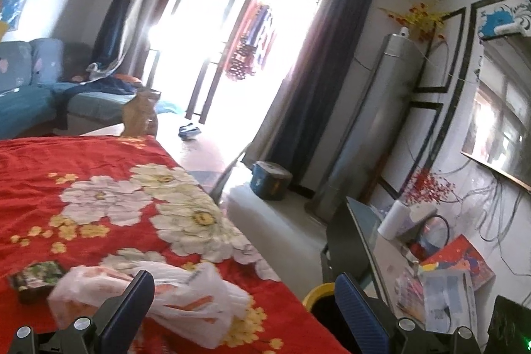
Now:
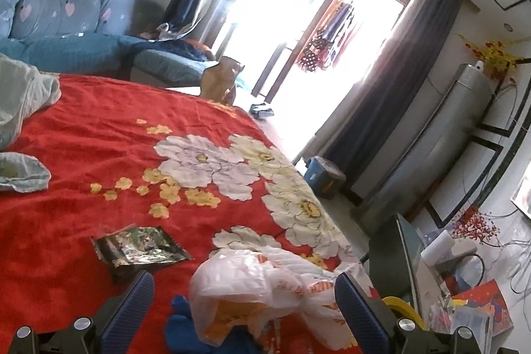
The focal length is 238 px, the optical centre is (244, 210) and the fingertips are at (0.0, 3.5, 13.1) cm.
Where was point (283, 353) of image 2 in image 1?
[145, 350]
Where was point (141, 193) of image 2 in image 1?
[46, 236]
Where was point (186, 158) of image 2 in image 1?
[85, 199]
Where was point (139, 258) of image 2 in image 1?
[37, 284]
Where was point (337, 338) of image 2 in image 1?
[211, 336]
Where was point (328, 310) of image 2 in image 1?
[174, 310]
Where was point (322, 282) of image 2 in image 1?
[163, 284]
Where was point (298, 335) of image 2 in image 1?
[154, 335]
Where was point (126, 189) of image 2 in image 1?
[36, 235]
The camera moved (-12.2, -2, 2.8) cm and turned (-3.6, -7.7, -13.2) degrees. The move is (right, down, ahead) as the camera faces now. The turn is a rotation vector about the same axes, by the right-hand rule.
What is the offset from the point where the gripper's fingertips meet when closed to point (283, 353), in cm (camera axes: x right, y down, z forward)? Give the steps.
Match in image 1: (145, 350)
Lens distortion: too large to triangulate
Estimated depth ≈ 16.0 cm
Right of the camera ≈ 3.0 cm
Down from the camera ≈ 11.2 cm
From the fingertips = (right, down, depth) - fingertips = (3.0, 11.2, 16.0) - (0.0, 3.5, 13.1) = (3.0, 7.7, 2.9) cm
Is that point where the fingertips would close? no
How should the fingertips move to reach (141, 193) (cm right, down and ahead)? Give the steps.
Match in image 1: (46, 236)
Lens distortion: too large to triangulate
Estimated depth ≈ 24.3 cm
Right of the camera ≈ -11.3 cm
Down from the camera ≈ -1.8 cm
From the fingertips = (right, down, depth) - fingertips = (-11.3, -1.8, 24.3) - (0.0, 3.5, 13.1) = (-11.3, -5.3, 11.2) cm
Is that point where the fingertips would close? no
